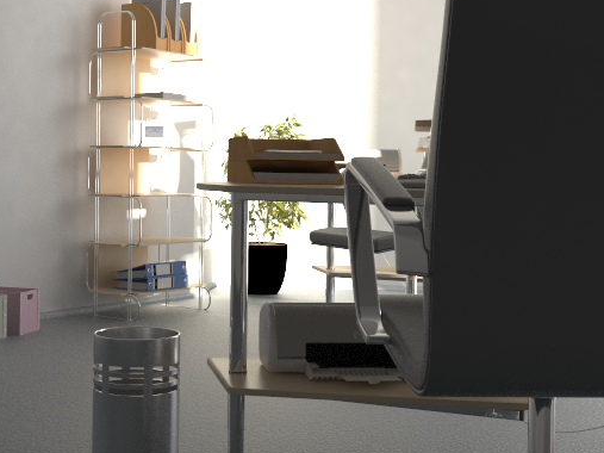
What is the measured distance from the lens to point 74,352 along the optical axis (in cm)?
435

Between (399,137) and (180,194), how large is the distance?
195cm

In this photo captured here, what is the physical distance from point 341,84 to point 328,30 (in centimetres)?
37

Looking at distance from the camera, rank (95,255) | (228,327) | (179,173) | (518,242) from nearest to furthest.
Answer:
(518,242), (228,327), (95,255), (179,173)

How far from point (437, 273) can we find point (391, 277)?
145 inches

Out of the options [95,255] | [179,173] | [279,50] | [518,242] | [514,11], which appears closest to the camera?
[514,11]

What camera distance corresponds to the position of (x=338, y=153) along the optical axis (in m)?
2.56

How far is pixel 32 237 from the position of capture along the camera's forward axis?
17.2ft

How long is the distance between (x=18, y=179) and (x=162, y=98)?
2.85ft

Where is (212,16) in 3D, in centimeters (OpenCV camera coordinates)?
(-57, -135, 673)

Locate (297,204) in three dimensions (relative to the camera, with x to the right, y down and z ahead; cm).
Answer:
(-3, -15, 705)

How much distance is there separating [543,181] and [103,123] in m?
4.45

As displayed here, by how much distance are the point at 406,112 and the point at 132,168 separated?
7.55 ft

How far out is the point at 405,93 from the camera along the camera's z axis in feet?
22.8

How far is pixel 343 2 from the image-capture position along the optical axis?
6949 millimetres

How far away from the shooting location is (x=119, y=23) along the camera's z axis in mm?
5686

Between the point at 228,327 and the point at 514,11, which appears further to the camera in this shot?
the point at 228,327

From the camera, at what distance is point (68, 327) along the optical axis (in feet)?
16.5

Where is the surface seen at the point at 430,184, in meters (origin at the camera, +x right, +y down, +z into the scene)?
(0.17, -0.06, 1.43)

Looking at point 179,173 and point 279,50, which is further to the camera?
point 279,50

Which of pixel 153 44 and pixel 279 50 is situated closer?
pixel 153 44

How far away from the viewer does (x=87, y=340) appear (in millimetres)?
4662

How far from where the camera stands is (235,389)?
7.75 ft
